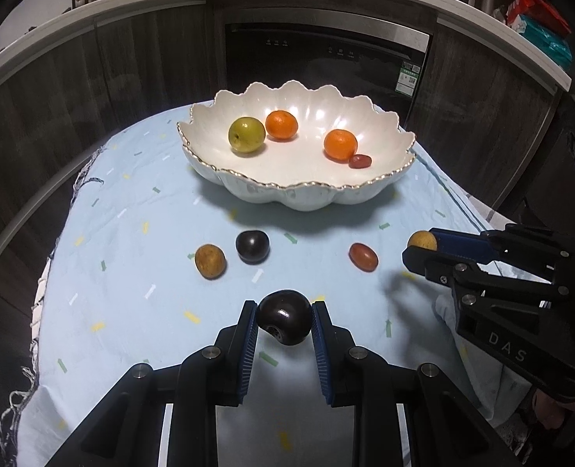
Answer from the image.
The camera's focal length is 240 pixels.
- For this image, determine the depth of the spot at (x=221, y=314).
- The depth is 172 mm.
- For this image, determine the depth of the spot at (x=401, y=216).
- The depth is 251 mm.
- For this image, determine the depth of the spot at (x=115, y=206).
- The depth is 238 mm.
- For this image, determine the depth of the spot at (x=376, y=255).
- The depth is 217 mm.
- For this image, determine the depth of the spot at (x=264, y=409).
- The depth is 128 mm.
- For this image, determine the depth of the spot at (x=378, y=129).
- The depth is 302 mm.
